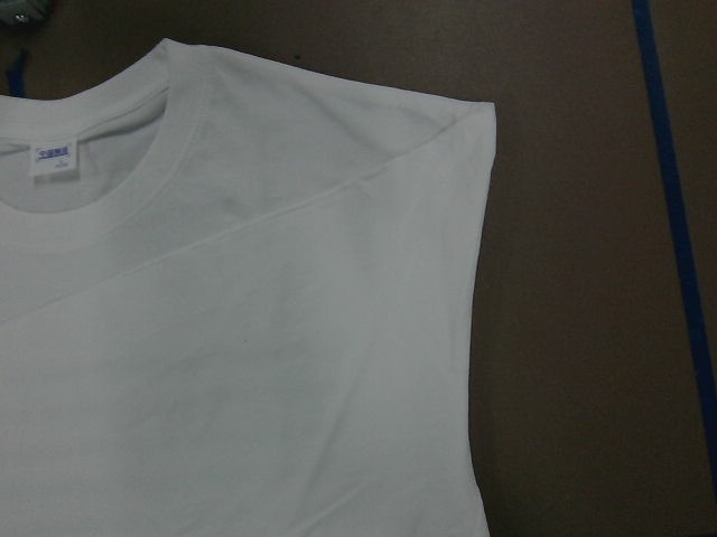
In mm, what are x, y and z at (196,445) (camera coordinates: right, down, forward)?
(-97, 107, 309)

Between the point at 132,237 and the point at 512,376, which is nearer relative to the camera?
the point at 512,376

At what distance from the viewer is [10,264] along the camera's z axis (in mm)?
327

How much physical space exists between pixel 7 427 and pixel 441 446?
26.3 centimetres

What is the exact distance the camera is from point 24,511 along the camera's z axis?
31.0 centimetres

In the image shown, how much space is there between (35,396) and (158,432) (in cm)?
8.1

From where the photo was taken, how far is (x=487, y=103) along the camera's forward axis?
1.035 feet

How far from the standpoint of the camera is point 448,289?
0.31m

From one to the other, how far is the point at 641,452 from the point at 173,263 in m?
0.30

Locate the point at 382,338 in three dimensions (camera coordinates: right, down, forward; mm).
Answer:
(13, 42, 306)

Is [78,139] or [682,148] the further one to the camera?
[78,139]

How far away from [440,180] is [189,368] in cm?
19.0

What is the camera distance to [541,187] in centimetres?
31.2

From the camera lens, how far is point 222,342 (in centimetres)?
31.3

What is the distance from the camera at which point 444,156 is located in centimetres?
31.5

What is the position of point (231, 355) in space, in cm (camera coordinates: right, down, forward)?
(-7.7, 5.3, 31.2)

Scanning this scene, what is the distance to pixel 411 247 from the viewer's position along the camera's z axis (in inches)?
12.21

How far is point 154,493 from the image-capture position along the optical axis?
0.31m

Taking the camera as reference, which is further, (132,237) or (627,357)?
(132,237)

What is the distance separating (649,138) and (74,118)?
35.8 cm

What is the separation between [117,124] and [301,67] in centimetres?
12.4
